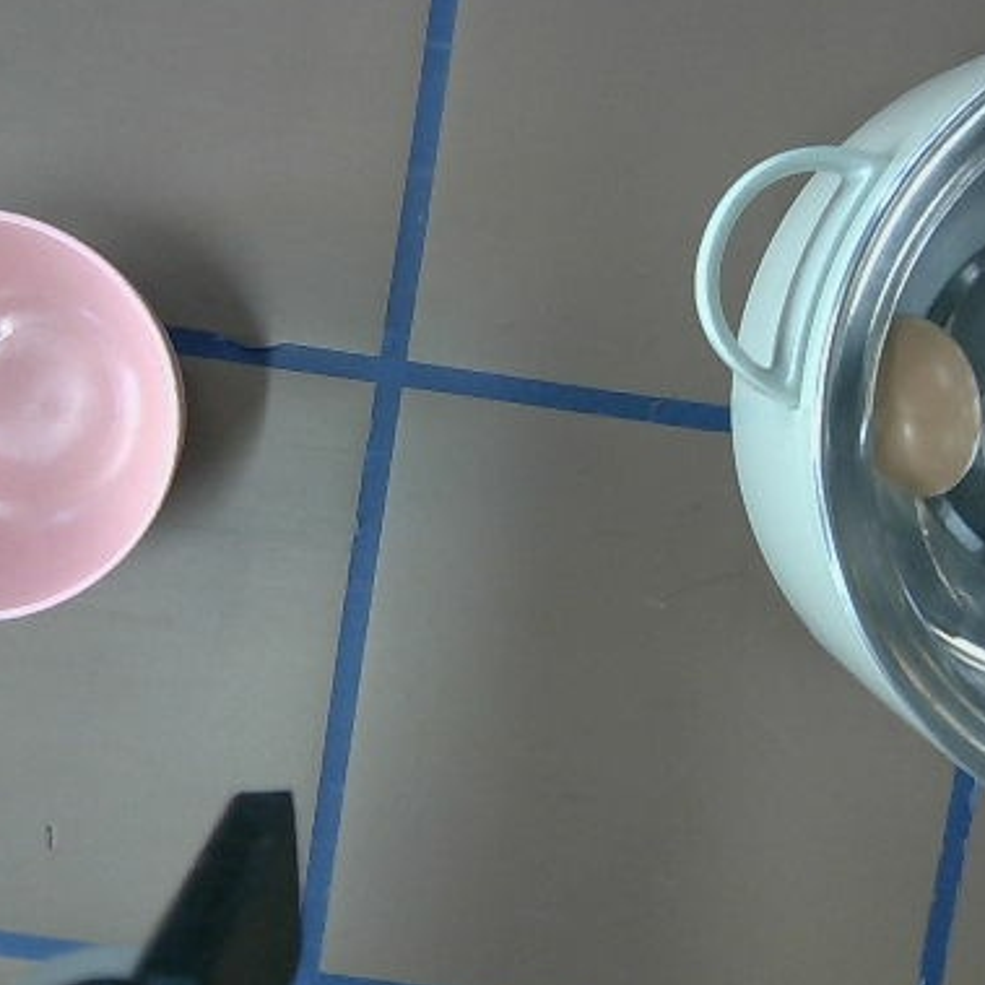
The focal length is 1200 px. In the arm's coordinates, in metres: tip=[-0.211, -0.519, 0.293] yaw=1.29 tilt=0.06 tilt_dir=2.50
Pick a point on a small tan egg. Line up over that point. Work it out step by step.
Small tan egg: at (929, 414)
Going straight down, the gripper lands at: (581, 498)
Offset right in the image ≈ 0.107 m
Offset up in the image ≈ 0.036 m
Image right, in the arm's axes = (cos(yaw), sin(yaw)) = (cos(1.29), sin(1.29)) = (0.277, 0.961)
Image up, in the arm's axes = (-sin(yaw), cos(yaw)) = (-0.961, 0.277)
Move = offset right * image right + offset up * image up = 0.107 * (0.277, 0.961) + 0.036 * (-0.961, 0.277) = (-0.005, 0.113) m
Goal = tip + move = (-0.211, -0.519) + (-0.005, 0.113) = (-0.216, -0.406) m
Distance to move = sqrt((-0.005)^2 + 0.113^2) = 0.113 m
Lined up before moving (within 0.02 m)? 0.113 >= 0.02, so no
